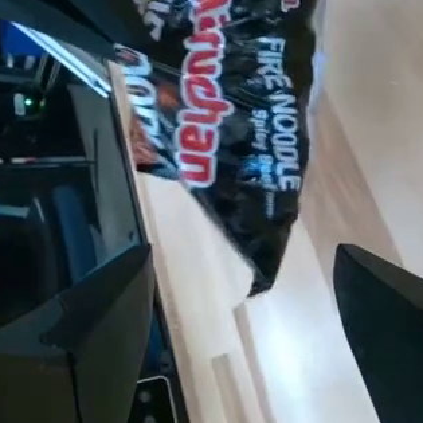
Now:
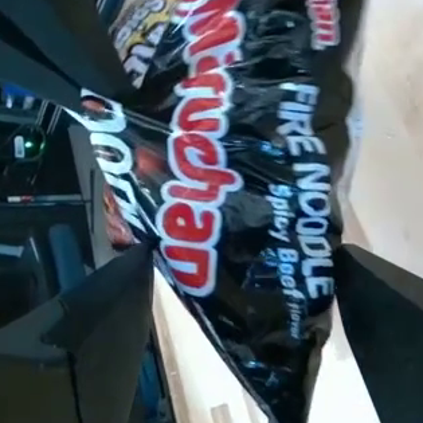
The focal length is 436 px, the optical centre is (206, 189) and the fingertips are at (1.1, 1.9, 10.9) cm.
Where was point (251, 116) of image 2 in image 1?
[238, 62]
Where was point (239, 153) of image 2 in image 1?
[230, 89]
